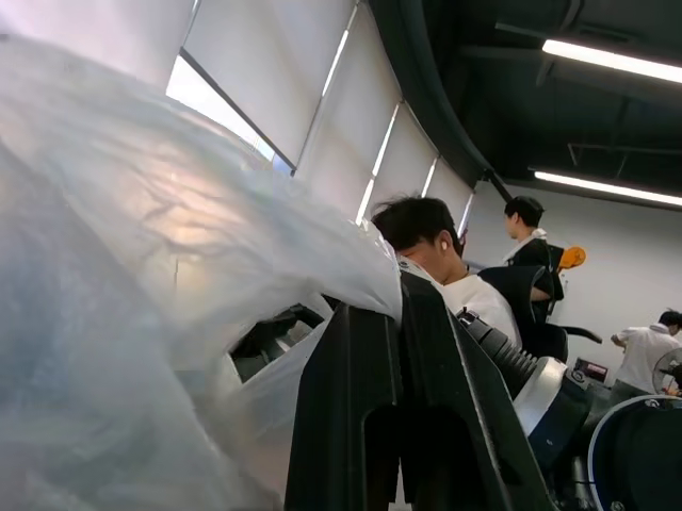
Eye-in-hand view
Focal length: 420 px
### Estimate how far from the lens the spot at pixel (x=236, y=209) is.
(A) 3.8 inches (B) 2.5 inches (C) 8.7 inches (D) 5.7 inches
A

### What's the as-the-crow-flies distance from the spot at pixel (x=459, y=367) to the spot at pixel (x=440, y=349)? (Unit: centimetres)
0.4 centimetres.

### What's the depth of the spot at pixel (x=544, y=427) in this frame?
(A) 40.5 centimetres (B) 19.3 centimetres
B

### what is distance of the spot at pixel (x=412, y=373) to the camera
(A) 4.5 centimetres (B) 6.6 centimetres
B

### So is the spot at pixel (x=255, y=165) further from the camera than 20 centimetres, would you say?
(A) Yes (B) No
B

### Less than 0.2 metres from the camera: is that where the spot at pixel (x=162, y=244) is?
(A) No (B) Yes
B

